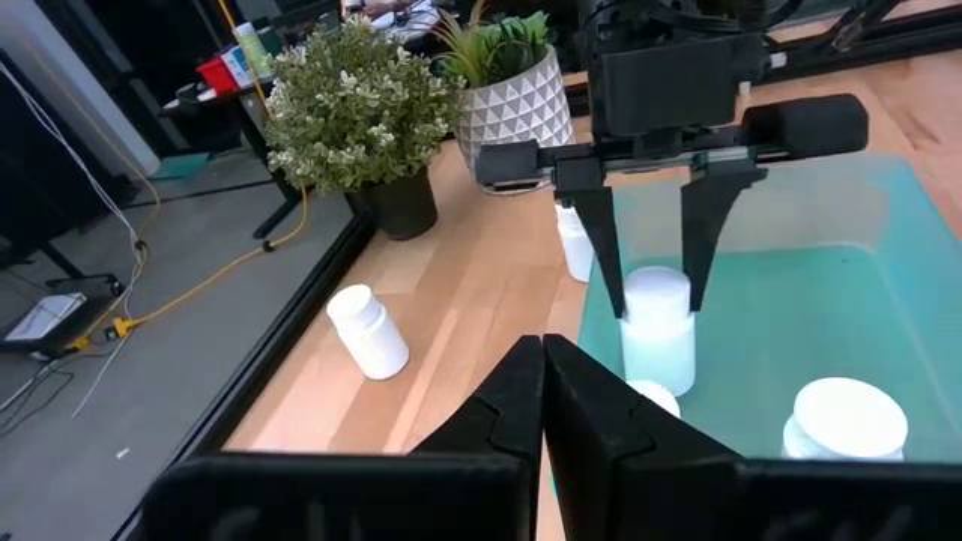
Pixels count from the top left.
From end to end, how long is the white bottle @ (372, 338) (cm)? 7.9 centimeters.
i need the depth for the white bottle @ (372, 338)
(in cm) 36.9 centimeters.
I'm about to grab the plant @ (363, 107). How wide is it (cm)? 16.2 centimeters.
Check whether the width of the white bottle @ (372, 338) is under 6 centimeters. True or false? True.
